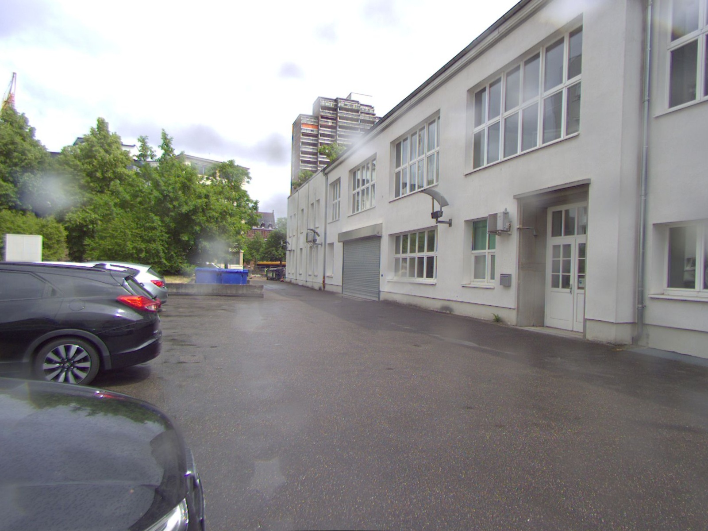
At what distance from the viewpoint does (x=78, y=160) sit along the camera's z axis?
37907 mm

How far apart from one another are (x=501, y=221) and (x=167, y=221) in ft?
68.0

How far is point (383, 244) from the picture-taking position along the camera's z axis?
842 inches

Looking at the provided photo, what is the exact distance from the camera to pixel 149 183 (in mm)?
26254

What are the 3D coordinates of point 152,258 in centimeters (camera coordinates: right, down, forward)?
(-1246, -43, 2663)

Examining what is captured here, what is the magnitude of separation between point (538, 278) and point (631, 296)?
2.97 meters

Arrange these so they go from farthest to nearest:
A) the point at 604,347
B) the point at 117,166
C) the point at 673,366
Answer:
the point at 117,166
the point at 604,347
the point at 673,366

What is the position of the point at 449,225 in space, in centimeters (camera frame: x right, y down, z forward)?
(339, -135, 1565)

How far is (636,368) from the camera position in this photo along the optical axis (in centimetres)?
930

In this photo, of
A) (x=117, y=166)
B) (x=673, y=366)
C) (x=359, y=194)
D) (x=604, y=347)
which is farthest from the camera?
(x=117, y=166)

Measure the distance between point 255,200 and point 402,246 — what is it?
40691 mm

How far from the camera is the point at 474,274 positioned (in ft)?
49.5

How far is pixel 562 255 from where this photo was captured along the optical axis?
11.8m

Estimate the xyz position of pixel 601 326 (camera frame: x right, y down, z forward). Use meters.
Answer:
(5.38, 1.28, 9.63)

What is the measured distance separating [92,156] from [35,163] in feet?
14.8

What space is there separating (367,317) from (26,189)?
1381 inches

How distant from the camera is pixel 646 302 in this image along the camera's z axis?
927cm

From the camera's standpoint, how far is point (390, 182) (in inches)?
834

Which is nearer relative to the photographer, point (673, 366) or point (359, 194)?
point (673, 366)

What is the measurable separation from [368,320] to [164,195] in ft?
61.6

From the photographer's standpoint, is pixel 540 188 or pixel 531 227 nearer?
pixel 540 188

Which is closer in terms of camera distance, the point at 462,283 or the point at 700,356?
the point at 700,356

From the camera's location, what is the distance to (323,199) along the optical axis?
106 feet
